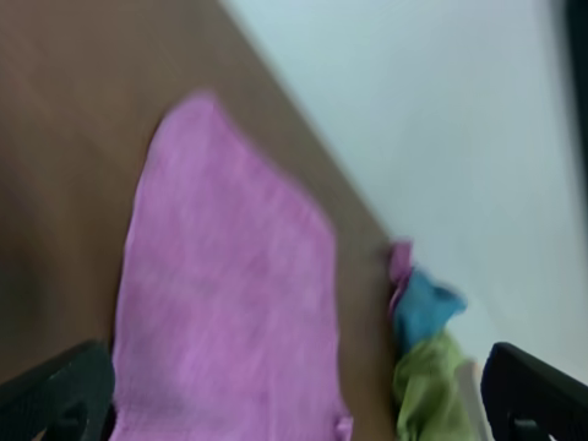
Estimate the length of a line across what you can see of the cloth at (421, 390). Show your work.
Real size ≈ 9.5 cm
Endpoints: (393, 394), (457, 385)
Apparent size = sqrt((457 - 393)^2 + (394 - 385)^2) = 65 px
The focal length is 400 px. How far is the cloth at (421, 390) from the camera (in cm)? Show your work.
Depth = focal length * real size / apparent size = 400 * 9.5 / 65 = 58.5 cm
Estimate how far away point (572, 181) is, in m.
0.759
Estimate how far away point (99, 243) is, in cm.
24.4
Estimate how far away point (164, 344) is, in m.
0.261
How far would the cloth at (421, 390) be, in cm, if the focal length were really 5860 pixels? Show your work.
Depth = focal length * real size / apparent size = 5860 * 9.5 / 65 = 856.5 cm
